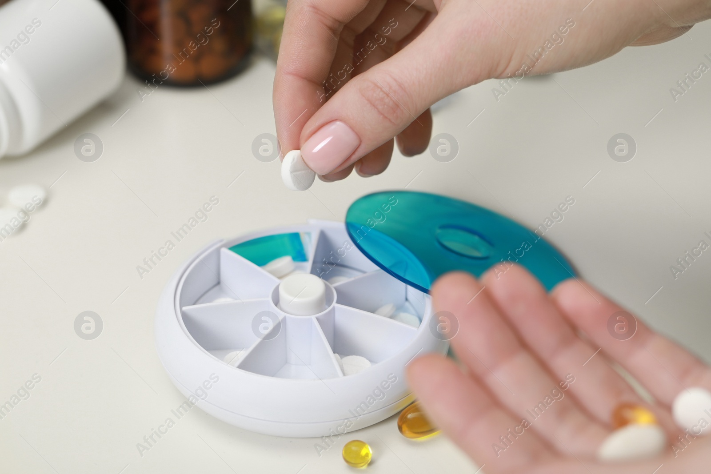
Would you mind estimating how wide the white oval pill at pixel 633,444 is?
0.8 cm
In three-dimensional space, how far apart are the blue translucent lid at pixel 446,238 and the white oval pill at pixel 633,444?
12.8 cm
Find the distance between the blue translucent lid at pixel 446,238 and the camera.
33.6 cm
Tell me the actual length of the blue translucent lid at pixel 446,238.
7.7 cm
